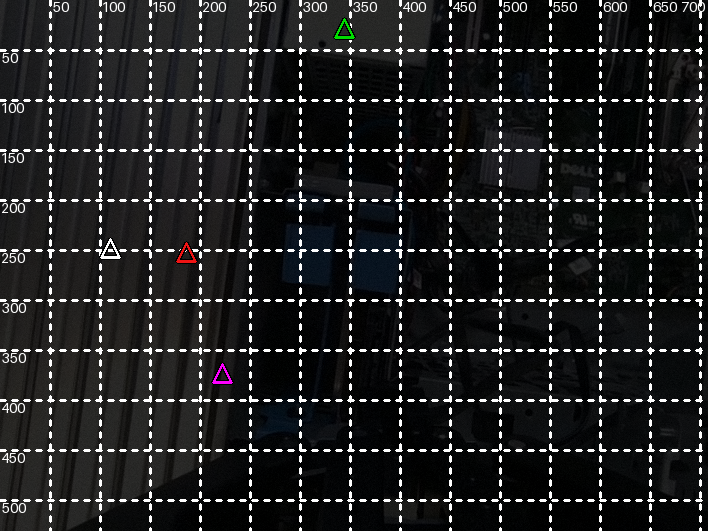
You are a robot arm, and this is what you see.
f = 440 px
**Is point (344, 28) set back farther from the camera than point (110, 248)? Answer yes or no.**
No.

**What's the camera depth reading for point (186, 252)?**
35.1 centimetres.

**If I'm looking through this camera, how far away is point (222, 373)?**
18.3 centimetres.

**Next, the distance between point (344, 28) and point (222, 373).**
15.5 centimetres.

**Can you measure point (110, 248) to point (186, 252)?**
6.2 centimetres.

